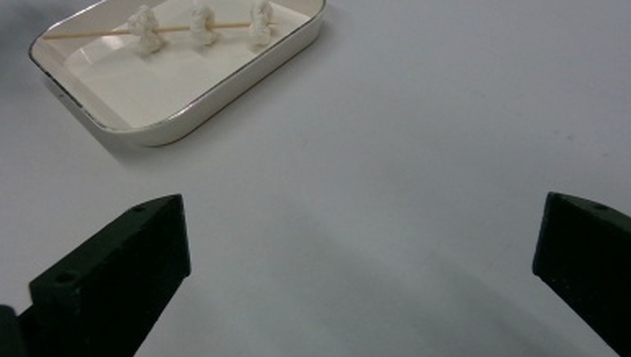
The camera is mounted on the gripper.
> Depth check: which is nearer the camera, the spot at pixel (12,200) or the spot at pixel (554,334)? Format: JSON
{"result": "spot at pixel (554,334)"}
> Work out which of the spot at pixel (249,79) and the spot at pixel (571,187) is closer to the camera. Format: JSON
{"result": "spot at pixel (571,187)"}
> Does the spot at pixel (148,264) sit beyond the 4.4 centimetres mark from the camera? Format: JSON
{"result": true}
